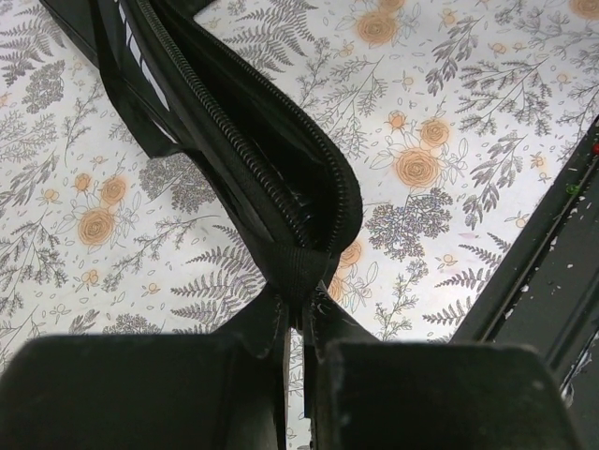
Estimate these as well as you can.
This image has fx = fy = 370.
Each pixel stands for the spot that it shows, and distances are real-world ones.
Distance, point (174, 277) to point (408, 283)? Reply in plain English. Close to 22 centimeters.
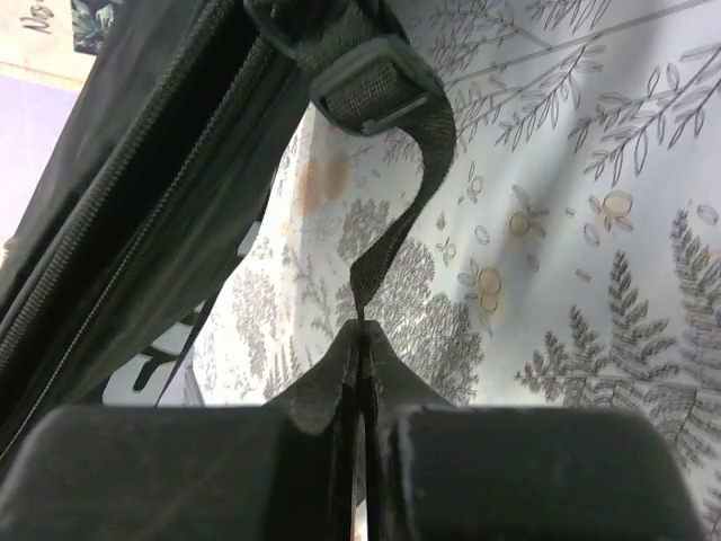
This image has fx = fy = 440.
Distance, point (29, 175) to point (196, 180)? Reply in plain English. Close to 62 centimeters.
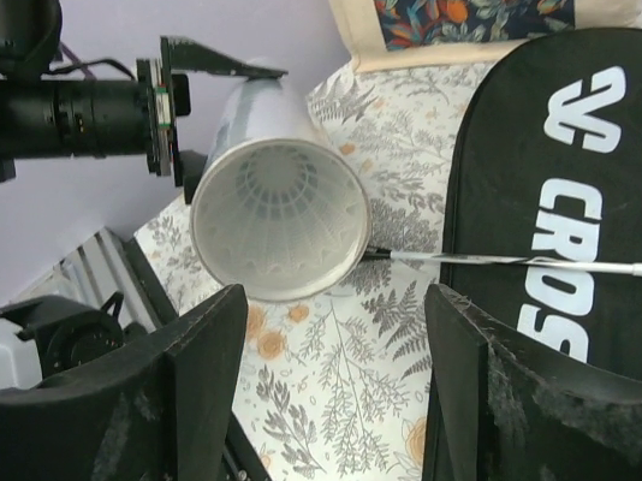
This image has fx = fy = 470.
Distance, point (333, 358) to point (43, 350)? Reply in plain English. Close to 22 centimeters.
